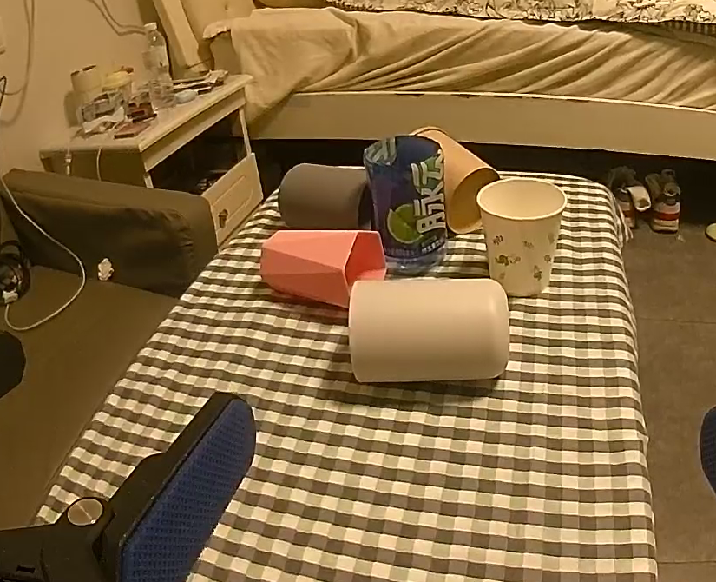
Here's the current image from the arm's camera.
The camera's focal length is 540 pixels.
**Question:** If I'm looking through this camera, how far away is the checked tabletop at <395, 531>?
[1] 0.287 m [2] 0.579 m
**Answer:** 1

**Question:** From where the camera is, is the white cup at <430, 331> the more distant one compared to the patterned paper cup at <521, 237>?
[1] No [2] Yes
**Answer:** 1

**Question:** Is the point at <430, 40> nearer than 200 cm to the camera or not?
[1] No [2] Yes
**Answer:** 2

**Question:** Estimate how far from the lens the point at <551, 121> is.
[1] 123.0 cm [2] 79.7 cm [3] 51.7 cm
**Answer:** 1

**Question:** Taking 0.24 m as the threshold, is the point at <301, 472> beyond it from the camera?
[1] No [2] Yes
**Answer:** 2

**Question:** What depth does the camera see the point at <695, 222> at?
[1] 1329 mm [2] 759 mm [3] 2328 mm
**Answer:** 1

